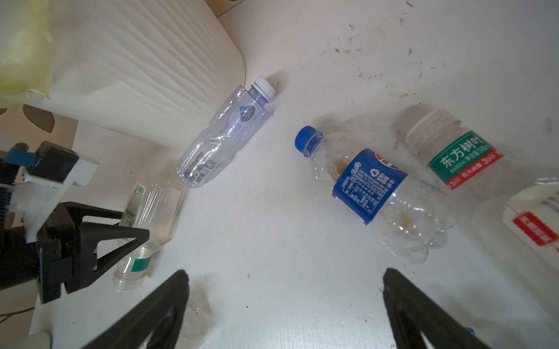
### Tell me how far it is between pixel <123, 110> and pixel <514, 283>. [centimeters] Return JSON.
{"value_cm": 40.5}

### Could you tell me how far apart pixel <202, 75> and pixel <379, 130> really are? [centimeters] Return JSON.
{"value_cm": 23.5}

### What's the straight distance from pixel <310, 118> over to pixel <136, 327>? [centimeters] Return JSON.
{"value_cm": 25.4}

### How far does the camera sit from pixel <123, 110>? [centimeters] Return JSON.
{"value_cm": 22.2}

